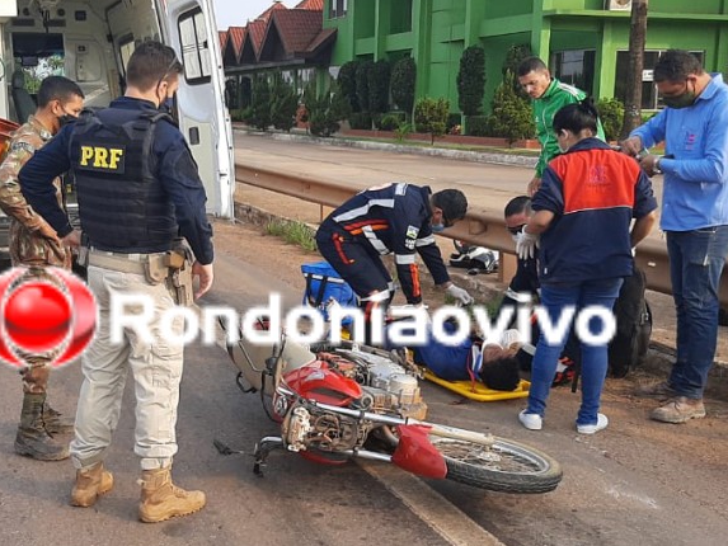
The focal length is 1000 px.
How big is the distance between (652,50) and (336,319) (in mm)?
27695

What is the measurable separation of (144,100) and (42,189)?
0.65m

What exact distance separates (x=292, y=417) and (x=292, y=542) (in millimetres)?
586

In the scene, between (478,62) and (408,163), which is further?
(478,62)

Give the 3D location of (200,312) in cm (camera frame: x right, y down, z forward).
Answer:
(-130, 32, 784)

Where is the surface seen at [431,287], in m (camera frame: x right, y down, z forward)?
(0.58, 0.13, 8.77)

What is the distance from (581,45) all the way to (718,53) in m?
4.15

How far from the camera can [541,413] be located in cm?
536

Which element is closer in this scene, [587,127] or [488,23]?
[587,127]

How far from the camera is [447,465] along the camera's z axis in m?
4.20

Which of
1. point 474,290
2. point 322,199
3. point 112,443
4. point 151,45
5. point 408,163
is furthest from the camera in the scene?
point 408,163

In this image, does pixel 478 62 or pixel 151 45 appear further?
pixel 478 62

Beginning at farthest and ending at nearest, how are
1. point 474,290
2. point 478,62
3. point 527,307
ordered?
point 478,62, point 474,290, point 527,307

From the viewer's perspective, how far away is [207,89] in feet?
28.2

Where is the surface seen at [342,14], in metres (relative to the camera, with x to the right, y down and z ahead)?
(-0.96, -11.02, 43.09)

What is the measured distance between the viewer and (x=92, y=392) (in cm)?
405

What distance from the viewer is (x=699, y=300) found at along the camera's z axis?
5.48 m

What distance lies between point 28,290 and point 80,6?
18.2 ft

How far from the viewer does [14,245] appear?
5.13 meters

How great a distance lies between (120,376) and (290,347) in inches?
40.8

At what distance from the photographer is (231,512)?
4096 millimetres

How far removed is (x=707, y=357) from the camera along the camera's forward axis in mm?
5459

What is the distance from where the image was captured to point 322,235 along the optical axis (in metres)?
5.90
